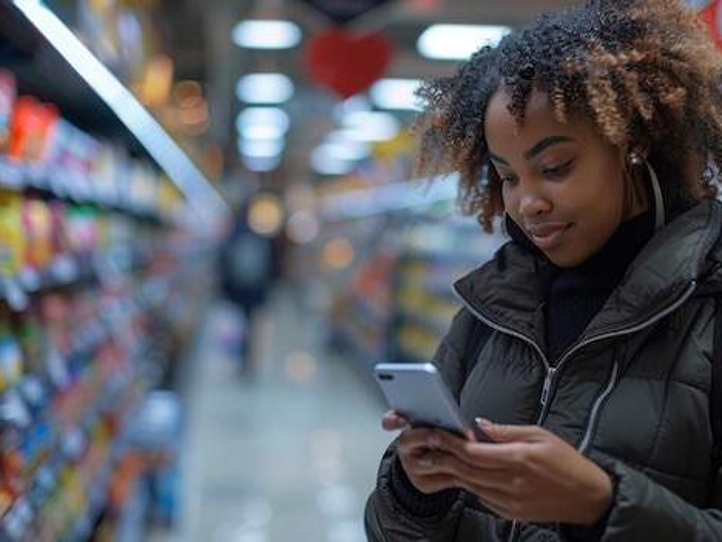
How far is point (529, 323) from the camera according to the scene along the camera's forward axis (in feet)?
4.50

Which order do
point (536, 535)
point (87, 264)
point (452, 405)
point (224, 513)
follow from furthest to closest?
point (224, 513)
point (87, 264)
point (536, 535)
point (452, 405)

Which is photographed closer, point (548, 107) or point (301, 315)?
point (548, 107)

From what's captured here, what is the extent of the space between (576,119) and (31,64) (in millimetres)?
2384

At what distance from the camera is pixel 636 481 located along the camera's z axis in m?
1.10

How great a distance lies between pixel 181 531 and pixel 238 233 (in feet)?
18.2

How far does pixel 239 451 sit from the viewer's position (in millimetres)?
6307

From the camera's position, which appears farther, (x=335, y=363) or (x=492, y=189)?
(x=335, y=363)

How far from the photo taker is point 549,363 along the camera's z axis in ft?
4.42

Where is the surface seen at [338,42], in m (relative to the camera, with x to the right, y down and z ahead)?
(-0.17, -1.71, 6.85)

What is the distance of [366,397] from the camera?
337 inches

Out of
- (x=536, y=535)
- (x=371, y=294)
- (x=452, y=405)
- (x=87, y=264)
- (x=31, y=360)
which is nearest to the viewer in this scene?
(x=452, y=405)

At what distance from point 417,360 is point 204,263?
11028mm

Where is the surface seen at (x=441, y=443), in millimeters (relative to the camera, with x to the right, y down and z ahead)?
(101, 215, 1133)

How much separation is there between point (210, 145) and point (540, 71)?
20706 millimetres

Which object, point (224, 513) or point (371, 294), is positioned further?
point (371, 294)

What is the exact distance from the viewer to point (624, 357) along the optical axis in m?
1.26

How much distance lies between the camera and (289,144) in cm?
2439

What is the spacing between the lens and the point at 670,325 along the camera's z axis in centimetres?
125

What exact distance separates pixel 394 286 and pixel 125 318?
3.66 metres

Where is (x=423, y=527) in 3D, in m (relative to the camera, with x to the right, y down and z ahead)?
(0.09, 0.38, 1.36)

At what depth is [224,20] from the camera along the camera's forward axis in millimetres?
10626

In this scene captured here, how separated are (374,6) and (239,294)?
4746 millimetres
